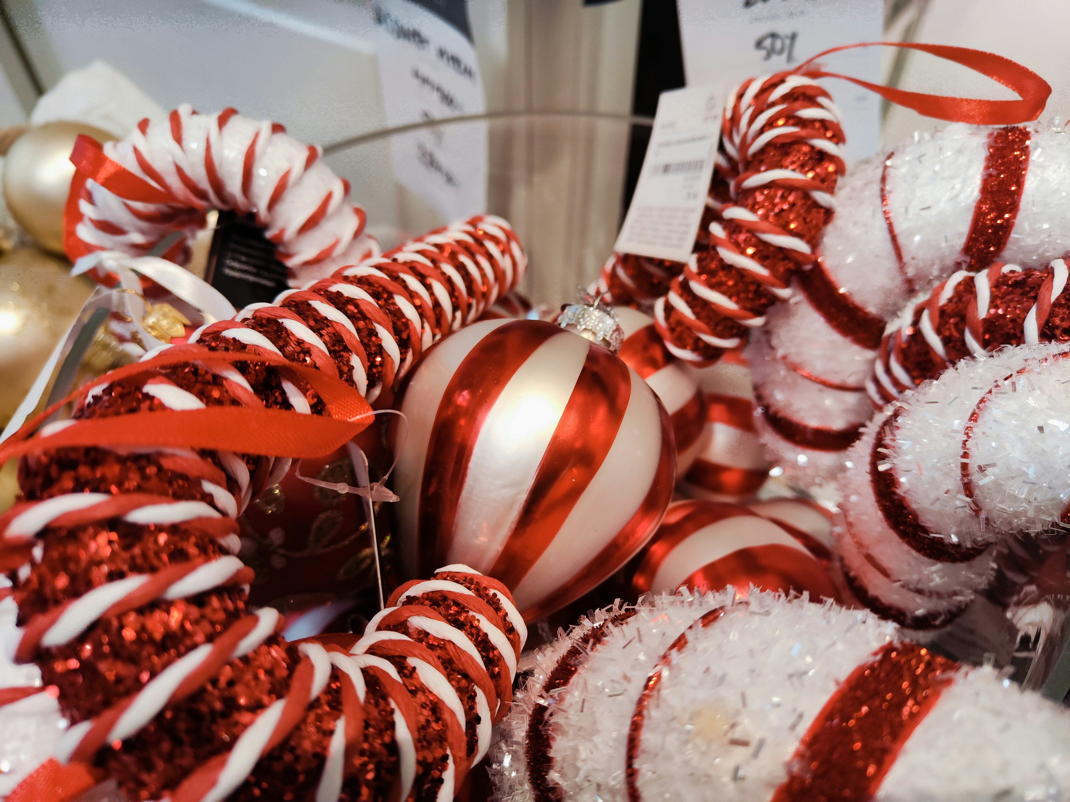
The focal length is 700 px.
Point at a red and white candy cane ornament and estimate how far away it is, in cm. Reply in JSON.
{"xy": [207, 182], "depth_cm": 21.9}
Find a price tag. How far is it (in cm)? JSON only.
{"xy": [674, 174], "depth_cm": 25.0}
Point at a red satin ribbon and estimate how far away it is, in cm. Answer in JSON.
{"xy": [958, 106], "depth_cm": 20.5}
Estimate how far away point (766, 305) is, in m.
0.213
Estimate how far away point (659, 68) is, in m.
0.350
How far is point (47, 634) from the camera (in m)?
0.113
